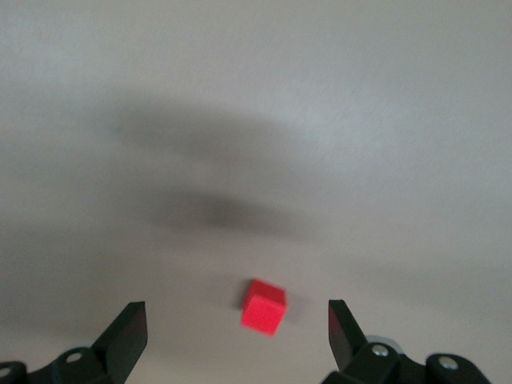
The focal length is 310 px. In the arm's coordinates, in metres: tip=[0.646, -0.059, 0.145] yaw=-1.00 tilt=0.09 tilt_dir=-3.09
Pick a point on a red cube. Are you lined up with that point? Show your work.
Red cube: at (264, 306)
Going straight down, the gripper lands at: (251, 227)
Offset right in the image ≈ 0.013 m
Offset up in the image ≈ -0.069 m
Image right, in the arm's axes = (cos(yaw), sin(yaw)) = (cos(-1.00), sin(-1.00)) = (0.540, -0.841)
Image up, in the arm's axes = (-sin(yaw), cos(yaw)) = (0.841, 0.540)
Move = offset right * image right + offset up * image up = 0.013 * (0.540, -0.841) + (-0.069) * (0.841, 0.540) = (-0.051, -0.048) m
New position = tip + move = (0.646, -0.059) + (-0.051, -0.048) = (0.595, -0.107) m
Distance to move = sqrt((-0.051)^2 + (-0.048)^2) = 0.070 m
Lined up (within 0.02 m)? 0.070 >= 0.02, so no
